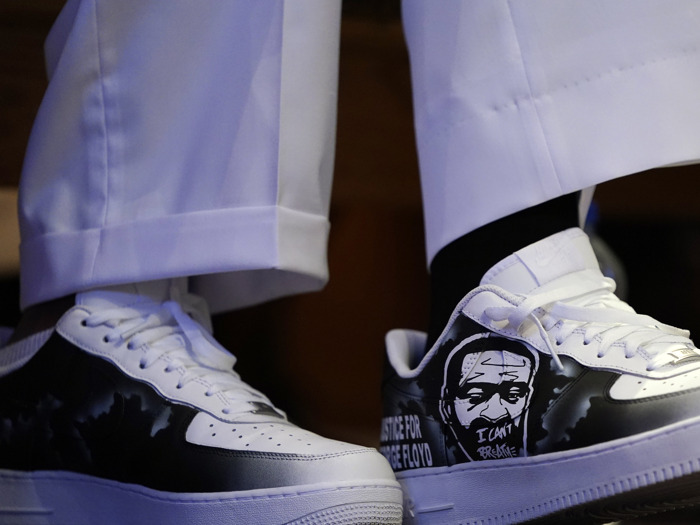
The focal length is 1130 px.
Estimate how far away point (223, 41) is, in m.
0.758
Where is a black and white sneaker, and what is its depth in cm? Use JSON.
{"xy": [586, 411], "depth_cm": 68.1}
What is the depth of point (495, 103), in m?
0.746
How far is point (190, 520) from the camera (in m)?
0.695
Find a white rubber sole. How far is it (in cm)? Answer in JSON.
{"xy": [628, 472], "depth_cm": 65.5}
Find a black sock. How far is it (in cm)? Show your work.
Location: (490, 252)
Edges: (430, 298), (578, 192)
Apparent span = √((578 − 430)² + (298 − 192)²) = 182 px
Real span ≈ 12.3 cm
Distance = focal length × real span ÷ apparent span = 1130 × 12.3 ÷ 182 = 76.4 cm
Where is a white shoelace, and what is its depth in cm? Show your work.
Location: (588, 316)
Edges: (485, 309), (689, 335)
Apparent span = √((689 − 485)² + (335 − 309)²) = 206 px
Real span ≈ 12.9 cm
Distance = focal length × real span ÷ apparent span = 1130 × 12.9 ÷ 206 = 70.8 cm
